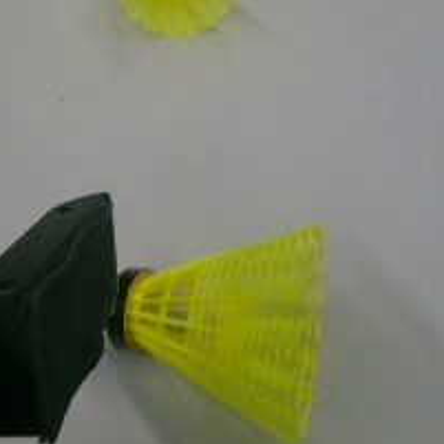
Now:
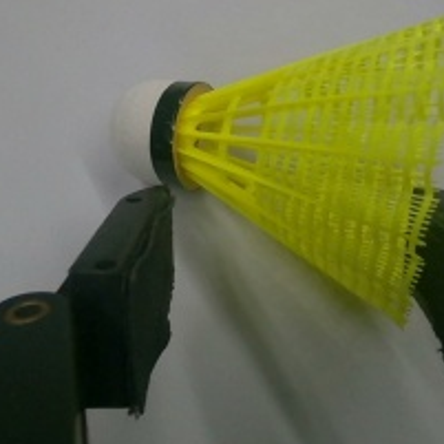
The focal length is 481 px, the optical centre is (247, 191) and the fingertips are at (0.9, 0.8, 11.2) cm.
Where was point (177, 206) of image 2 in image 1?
[124, 364]
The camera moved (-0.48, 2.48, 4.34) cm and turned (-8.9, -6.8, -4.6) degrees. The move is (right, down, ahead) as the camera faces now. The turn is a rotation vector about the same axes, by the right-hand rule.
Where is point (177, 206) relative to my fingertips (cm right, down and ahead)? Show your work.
Match in image 1: (124, 364)
Lens distortion: small
Corrected for the turn = (124, 364) rotated by (8.9, 6.8, 4.6) degrees = (177, 273)
Shift in y = 273 − 206 = 67 px
Pixels from centre = 273 − 191 = 82 px
Depth = (focal length × move down − pixels from centre × move ahead) ÷ shift = (481 × 2.48 − 82 × 4.34) ÷ 67 = (1192.88 − 355.88) ÷ 67 = 837 ÷ 67 = 12.5 cm
Right of the camera = (x − centre x) × depth ÷ focal length = (177 − 247) × 12.5 ÷ 481 = -1.8 cm
Down from the camera = (y − centre y) × depth ÷ focal length = (206 − 191) × 12.5 ÷ 481 = 0.4 cm
From the fingertips = (right, down, depth) − fingertips = (-1.8, 0.4, 12.5) − (0.9, 0.8, 11.2) = (-2.7, -0.4, 1.3) cm
If I closed now, would that point be between the fingertips? maybe
